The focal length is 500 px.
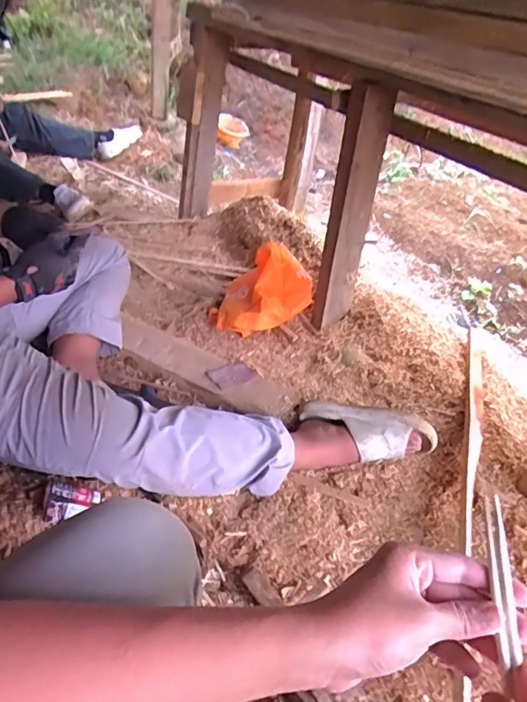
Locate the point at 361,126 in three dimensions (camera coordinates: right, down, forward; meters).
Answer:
(0.216, -0.497, 1.105)

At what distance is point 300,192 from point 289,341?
0.911 meters

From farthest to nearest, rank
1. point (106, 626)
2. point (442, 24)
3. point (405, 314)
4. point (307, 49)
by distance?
point (405, 314) > point (307, 49) > point (442, 24) > point (106, 626)

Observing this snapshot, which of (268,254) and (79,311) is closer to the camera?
(79,311)

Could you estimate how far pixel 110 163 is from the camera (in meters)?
2.417

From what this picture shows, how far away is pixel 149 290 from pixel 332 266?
61.4 centimetres

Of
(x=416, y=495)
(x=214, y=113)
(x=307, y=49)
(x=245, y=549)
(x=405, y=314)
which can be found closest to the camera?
(x=245, y=549)

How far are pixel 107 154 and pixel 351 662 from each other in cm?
251.3

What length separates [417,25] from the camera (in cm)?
115.4

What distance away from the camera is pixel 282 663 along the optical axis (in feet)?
1.001

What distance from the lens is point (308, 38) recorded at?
52.28 inches

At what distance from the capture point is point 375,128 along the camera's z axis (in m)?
1.112

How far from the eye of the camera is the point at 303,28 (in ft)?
4.357

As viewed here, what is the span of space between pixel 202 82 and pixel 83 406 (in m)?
1.207

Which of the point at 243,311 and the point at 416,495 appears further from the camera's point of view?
the point at 243,311

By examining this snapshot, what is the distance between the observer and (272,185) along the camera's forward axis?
2.073 m

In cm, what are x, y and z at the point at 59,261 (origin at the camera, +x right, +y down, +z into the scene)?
(-36.4, -15.9, 89.1)

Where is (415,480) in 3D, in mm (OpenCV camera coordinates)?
(312, 266, 1026)

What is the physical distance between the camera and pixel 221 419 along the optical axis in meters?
0.952

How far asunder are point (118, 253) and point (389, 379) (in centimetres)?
76.8

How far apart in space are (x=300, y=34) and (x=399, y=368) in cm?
94.2

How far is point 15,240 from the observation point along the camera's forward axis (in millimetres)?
1108
